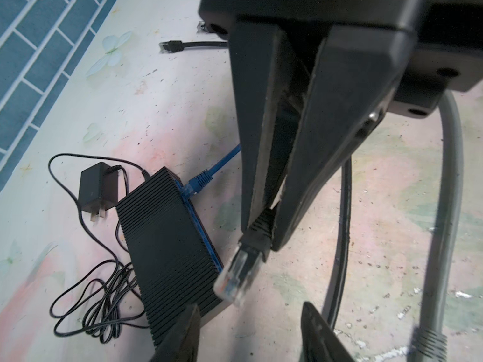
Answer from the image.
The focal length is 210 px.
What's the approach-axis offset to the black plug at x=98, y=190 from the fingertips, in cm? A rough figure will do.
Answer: 16 cm.
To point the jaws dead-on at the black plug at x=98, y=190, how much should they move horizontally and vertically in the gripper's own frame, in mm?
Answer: Left by 171 mm, down by 24 mm.
